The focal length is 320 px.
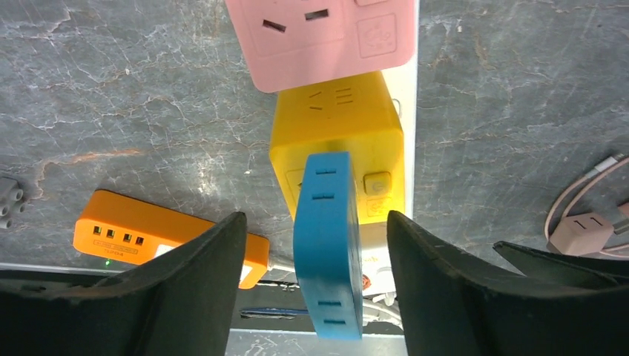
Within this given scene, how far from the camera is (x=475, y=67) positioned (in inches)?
8.31

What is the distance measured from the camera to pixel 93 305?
49mm

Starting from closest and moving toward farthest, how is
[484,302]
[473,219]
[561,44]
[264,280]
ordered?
[484,302], [561,44], [473,219], [264,280]

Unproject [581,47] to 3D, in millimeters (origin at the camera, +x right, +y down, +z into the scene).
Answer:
(171, -86, 207)

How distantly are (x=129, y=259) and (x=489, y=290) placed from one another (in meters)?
0.296

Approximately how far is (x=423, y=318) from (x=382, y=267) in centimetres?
10.5

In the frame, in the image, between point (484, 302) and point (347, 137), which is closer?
point (484, 302)

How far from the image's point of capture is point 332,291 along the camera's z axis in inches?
3.87

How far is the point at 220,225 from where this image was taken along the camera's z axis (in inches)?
4.85

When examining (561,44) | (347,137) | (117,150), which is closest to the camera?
(347,137)

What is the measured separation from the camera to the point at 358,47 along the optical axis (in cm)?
10.8

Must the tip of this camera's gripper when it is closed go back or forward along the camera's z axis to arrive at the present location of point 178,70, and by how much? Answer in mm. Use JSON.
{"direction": "forward", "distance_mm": 51}

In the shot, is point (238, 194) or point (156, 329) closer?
point (156, 329)

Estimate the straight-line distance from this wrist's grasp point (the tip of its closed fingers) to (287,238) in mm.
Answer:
178

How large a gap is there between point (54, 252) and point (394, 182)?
1.133 feet

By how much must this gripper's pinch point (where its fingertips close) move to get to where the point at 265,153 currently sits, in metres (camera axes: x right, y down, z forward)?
(-0.040, -0.039, 0.099)

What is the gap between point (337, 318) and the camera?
0.107 metres

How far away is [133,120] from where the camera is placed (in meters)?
0.222

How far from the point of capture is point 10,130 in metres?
0.221

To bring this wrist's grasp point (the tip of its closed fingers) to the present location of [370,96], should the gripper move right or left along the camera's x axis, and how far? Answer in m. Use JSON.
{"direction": "right", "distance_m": 0.025}

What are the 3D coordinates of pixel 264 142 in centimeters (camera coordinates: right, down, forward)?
(-4.2, -2.7, 24.1)

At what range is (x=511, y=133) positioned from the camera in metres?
0.250

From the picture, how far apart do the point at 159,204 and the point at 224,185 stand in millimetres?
63

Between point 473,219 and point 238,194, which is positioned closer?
point 238,194

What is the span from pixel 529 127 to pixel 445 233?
0.435 ft

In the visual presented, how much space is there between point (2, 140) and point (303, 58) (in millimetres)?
249

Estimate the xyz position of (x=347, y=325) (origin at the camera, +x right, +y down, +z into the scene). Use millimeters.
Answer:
(9, 50, 110)
